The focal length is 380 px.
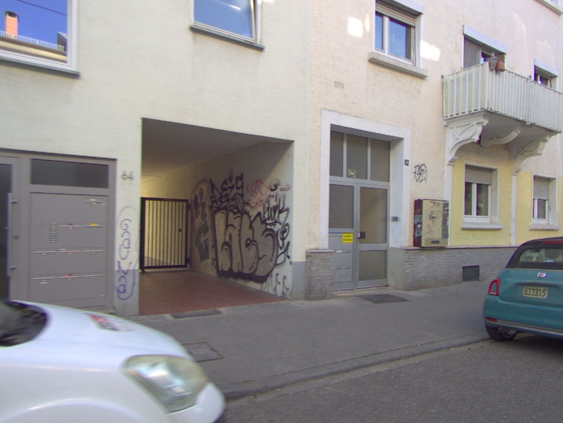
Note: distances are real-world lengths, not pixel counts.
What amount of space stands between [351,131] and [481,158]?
4555 millimetres

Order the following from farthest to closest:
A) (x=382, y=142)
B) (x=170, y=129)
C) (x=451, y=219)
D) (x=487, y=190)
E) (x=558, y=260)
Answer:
(x=487, y=190)
(x=451, y=219)
(x=382, y=142)
(x=170, y=129)
(x=558, y=260)

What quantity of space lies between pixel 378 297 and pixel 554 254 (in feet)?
13.5

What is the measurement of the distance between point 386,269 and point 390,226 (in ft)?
3.07

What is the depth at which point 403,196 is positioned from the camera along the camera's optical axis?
29.2 ft

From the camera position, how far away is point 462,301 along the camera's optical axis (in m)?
7.92

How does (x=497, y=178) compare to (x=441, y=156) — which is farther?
(x=497, y=178)

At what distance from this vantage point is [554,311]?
16.3 feet

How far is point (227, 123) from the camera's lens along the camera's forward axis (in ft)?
20.7

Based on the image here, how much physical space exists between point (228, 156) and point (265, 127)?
2.54m

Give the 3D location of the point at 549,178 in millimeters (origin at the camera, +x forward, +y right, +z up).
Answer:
(13106, 8549, 1016)

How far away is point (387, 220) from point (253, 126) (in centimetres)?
413

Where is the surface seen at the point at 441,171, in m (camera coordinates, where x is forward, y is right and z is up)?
(9.70, 3.86, 0.92)

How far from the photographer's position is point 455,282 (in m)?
9.67

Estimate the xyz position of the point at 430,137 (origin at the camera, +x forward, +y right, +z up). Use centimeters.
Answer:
(947, 351, 168)

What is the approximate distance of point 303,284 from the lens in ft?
23.8

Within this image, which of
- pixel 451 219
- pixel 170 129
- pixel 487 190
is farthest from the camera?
pixel 487 190

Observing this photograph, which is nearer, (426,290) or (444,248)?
(426,290)

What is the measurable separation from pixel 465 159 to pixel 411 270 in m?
3.51

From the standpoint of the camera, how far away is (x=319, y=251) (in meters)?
7.31

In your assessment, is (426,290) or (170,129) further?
(426,290)

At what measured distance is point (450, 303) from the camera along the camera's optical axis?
7713 mm

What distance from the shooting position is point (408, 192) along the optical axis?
9.01 m
